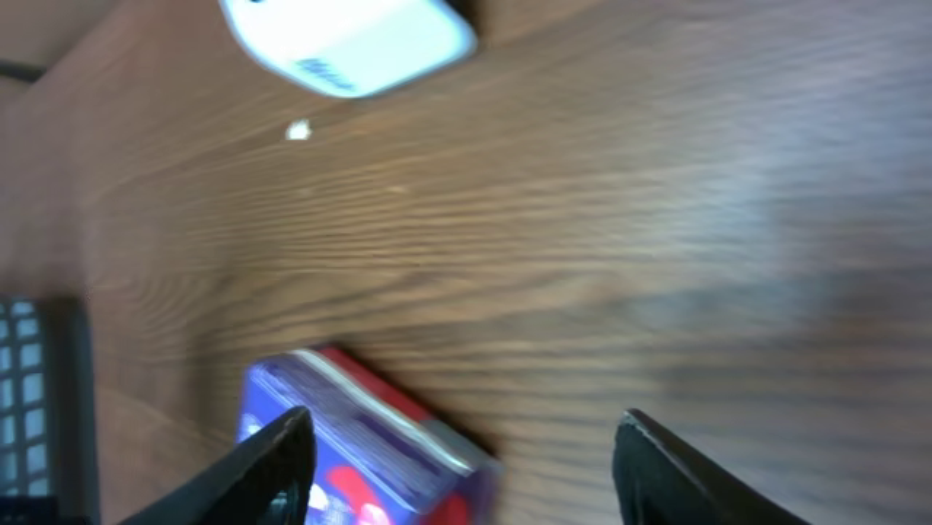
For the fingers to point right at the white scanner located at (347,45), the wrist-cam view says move up.
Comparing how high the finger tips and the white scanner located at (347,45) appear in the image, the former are lower.
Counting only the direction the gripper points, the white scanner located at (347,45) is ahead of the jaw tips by 141 mm.
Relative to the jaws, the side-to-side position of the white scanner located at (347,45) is 48 mm left.
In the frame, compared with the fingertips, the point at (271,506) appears lower.
